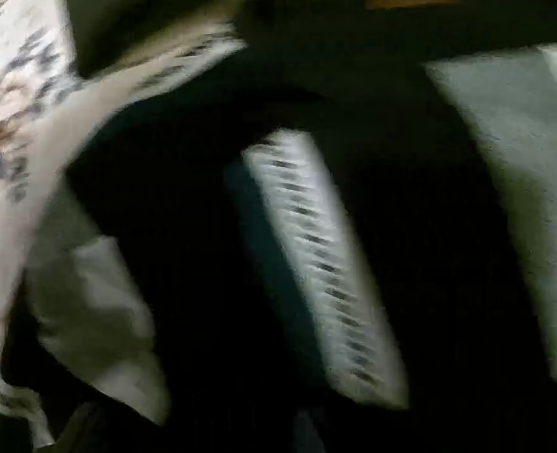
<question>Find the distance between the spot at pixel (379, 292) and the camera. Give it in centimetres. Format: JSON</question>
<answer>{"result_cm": 9.5}</answer>
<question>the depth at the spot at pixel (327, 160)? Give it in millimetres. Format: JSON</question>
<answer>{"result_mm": 103}</answer>
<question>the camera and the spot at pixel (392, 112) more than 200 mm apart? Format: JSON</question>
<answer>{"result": false}</answer>
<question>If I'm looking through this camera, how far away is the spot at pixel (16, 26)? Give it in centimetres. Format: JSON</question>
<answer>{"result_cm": 25.3}</answer>
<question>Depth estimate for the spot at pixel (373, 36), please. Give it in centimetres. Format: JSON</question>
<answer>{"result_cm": 11.3}</answer>
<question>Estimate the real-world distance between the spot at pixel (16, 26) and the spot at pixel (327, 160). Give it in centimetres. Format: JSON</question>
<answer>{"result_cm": 31.9}</answer>
